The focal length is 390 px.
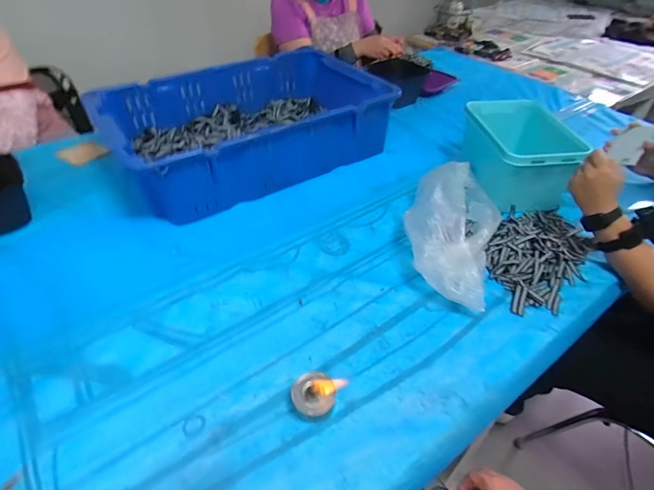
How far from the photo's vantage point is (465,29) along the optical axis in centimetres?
160.6

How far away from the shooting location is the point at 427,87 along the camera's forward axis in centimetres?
125.6

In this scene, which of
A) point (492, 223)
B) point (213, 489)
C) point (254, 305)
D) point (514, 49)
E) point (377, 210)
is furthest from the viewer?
point (514, 49)

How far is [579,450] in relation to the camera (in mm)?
1026

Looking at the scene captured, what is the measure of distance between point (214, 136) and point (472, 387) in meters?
0.883

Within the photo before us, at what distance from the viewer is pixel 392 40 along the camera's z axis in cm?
139.8

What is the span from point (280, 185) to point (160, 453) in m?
0.600

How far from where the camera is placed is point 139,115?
1030mm

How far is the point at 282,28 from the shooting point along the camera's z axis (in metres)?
1.519

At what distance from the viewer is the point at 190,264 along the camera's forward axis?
75.2cm

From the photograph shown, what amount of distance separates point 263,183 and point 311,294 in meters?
0.324

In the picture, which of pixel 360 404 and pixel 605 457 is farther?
pixel 605 457

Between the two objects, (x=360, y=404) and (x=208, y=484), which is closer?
(x=208, y=484)

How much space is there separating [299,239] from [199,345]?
29.6 centimetres

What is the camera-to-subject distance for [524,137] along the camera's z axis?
0.915m

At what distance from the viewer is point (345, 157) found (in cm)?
97.1

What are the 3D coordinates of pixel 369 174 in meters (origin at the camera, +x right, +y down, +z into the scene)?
(0.105, -0.174, 0.960)

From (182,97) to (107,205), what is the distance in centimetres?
38.1

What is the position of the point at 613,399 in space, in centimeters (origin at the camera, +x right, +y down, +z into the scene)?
(66.5, 35.9, 85.3)

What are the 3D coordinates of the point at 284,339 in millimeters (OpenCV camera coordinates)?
(-68, 155, 632)

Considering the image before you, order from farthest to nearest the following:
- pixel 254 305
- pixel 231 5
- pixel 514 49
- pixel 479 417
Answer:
pixel 231 5 → pixel 514 49 → pixel 254 305 → pixel 479 417

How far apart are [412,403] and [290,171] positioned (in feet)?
1.932

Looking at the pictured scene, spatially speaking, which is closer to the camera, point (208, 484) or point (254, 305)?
point (208, 484)
